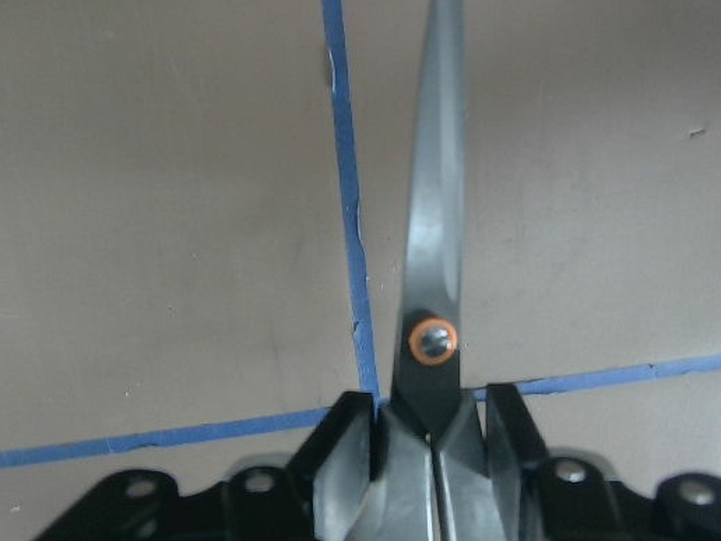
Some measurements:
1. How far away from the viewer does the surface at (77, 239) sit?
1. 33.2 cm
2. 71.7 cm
1.
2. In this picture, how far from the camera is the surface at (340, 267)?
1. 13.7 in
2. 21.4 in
1.
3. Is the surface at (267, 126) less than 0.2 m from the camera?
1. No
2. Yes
1.
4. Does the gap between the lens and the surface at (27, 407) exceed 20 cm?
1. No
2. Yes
2.
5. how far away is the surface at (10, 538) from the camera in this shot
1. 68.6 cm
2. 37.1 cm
2.
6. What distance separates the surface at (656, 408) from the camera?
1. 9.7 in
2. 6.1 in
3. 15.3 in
3.
